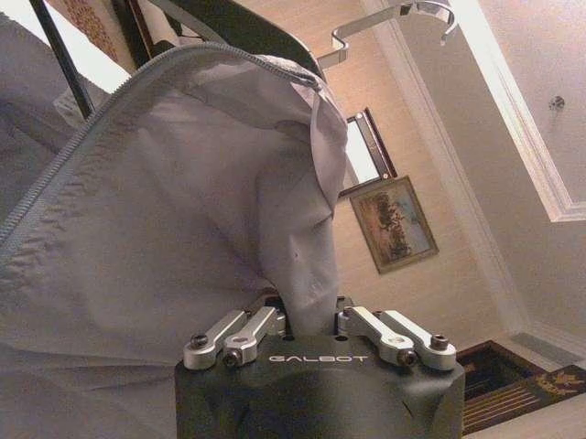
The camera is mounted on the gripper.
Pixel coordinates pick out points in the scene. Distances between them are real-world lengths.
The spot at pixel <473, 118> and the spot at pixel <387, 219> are 1.19m apart.
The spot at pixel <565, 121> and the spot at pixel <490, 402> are 1.94m apart.
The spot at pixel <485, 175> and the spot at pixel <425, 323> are 1.49m apart.
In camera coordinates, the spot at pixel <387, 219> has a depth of 3.60m.
